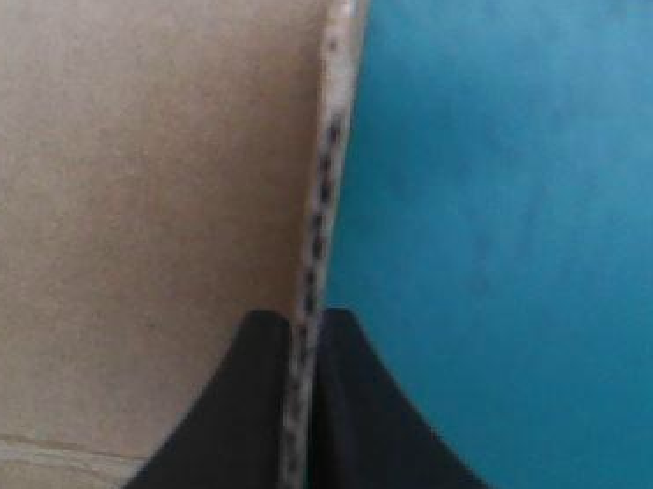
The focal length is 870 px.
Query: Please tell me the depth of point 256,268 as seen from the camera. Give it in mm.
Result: approximately 154 mm
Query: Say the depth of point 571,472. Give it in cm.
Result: approximately 17.6 cm
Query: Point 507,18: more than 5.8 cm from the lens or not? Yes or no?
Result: yes
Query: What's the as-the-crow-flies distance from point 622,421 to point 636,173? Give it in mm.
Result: approximately 49 mm
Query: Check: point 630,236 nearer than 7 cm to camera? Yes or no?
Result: no
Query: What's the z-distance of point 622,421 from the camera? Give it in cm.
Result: approximately 17.3 cm
